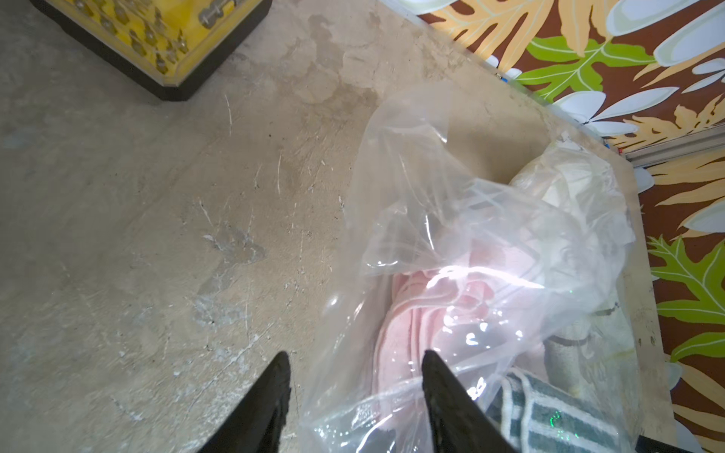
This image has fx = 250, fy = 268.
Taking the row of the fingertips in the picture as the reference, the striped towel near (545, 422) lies below it.
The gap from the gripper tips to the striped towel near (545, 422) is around 0.165 m.
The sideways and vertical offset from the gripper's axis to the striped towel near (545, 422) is 0.125 m right and 0.102 m down.
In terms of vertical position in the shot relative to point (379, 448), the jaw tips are further up.
